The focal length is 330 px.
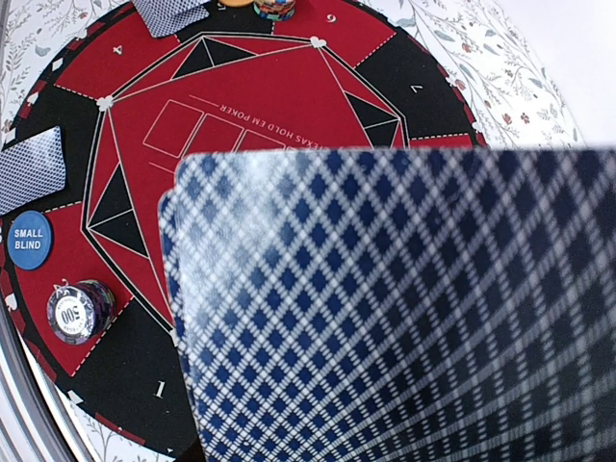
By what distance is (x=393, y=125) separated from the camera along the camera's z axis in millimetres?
286

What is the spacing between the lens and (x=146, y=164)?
0.764 feet

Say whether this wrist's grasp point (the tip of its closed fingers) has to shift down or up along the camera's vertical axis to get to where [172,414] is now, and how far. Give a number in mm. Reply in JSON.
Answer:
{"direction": "down", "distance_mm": 85}

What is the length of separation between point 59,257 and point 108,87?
15.3 cm

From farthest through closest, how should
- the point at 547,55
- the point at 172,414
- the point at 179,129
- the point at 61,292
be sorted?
the point at 547,55 > the point at 179,129 > the point at 172,414 > the point at 61,292

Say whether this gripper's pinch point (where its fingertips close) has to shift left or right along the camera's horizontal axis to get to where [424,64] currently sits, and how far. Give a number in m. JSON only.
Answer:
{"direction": "right", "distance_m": 0.125}

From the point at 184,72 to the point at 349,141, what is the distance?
160mm

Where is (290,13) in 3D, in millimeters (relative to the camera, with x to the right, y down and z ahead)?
(-20, -217, 282)

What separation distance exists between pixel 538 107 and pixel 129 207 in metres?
0.495

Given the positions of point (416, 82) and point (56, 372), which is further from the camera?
point (416, 82)

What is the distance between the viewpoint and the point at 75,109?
226 millimetres

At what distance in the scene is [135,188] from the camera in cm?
22.8

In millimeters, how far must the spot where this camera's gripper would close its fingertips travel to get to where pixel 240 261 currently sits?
73

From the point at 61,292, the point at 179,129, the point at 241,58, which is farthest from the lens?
the point at 241,58

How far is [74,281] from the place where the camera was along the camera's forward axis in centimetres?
20.4

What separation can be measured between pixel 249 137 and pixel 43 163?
184 millimetres

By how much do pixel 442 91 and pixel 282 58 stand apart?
17.1cm

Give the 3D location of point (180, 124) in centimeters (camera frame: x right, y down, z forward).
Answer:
(-10.5, -8.5, 24.4)

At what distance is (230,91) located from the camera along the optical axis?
259 millimetres

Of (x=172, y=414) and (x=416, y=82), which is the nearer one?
(x=172, y=414)

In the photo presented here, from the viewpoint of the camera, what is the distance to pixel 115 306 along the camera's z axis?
0.209m

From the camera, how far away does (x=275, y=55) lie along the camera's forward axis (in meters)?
0.275

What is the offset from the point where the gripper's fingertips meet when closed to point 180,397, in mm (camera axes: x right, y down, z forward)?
(-96, 72, 113)

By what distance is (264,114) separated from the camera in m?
0.261

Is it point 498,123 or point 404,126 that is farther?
point 498,123

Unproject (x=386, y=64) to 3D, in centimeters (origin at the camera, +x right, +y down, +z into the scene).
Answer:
(7.8, -16.8, 30.0)

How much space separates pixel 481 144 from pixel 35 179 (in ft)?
1.407
